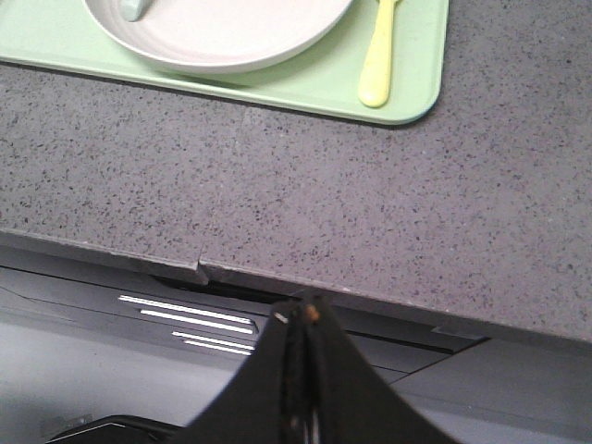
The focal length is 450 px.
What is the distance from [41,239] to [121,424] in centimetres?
87.5

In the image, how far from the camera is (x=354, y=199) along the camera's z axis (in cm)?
30.9

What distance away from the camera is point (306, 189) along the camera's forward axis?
313 mm

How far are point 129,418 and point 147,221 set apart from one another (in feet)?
3.033

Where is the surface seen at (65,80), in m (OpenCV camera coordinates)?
(-0.177, -0.102, 0.357)

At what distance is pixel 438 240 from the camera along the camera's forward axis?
29.5cm

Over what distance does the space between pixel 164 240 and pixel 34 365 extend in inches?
41.97

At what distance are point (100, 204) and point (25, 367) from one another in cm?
105.5

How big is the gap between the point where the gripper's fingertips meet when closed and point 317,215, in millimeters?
191

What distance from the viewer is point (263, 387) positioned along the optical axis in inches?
2.98

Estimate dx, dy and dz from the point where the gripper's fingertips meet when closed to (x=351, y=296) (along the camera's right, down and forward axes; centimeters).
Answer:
(3.4, 2.1, 16.9)

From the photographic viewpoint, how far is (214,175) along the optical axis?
0.319 m

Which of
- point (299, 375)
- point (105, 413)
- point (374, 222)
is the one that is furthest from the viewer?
point (105, 413)

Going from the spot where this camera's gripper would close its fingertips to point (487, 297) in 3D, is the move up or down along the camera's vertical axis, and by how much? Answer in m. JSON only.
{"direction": "down", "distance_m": 0.021}

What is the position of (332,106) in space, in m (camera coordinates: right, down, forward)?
(0.028, -0.075, 0.326)

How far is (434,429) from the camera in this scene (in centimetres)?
6.3

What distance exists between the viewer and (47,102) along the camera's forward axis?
347 mm

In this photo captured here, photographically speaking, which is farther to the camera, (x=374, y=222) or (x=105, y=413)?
(x=105, y=413)

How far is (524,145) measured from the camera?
324 millimetres

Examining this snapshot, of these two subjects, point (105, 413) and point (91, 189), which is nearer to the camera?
point (91, 189)

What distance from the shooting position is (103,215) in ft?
1.007

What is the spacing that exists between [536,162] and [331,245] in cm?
15.5

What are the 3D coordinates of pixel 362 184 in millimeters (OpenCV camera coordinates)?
(48, -18, 314)

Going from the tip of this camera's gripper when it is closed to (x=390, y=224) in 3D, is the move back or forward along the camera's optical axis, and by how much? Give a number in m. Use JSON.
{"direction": "forward", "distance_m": 0.184}

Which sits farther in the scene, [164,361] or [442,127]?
[164,361]

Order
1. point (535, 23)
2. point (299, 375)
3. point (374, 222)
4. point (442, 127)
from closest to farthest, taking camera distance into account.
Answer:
point (299, 375) < point (374, 222) < point (442, 127) < point (535, 23)

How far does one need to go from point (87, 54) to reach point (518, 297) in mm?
357
